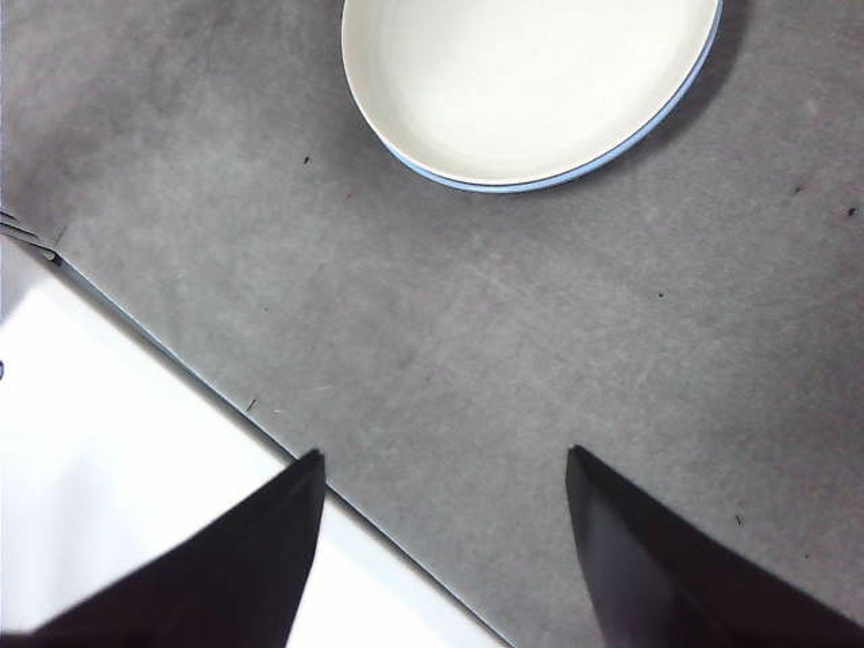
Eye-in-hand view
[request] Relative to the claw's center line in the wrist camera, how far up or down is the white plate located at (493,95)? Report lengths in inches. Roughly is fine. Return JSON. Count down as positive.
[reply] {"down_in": -3}
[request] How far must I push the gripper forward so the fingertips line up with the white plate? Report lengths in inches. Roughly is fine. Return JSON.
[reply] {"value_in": 10}
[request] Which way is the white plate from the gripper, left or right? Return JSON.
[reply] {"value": "right"}
